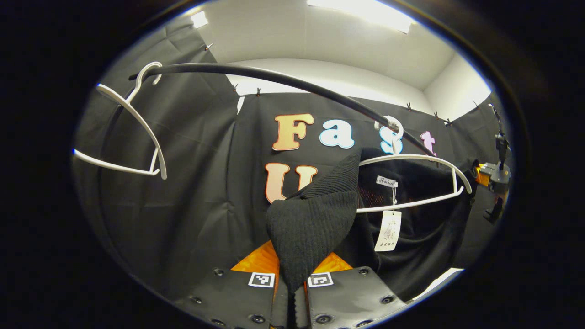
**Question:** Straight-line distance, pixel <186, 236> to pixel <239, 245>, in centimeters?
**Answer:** 39.7 cm

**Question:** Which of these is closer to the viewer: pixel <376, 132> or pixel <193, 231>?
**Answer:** pixel <193, 231>

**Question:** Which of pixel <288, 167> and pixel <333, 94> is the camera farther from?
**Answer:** pixel <288, 167>

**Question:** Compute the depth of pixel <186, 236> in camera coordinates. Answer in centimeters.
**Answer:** 56.8 cm

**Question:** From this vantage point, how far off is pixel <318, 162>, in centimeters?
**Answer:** 86.3 cm

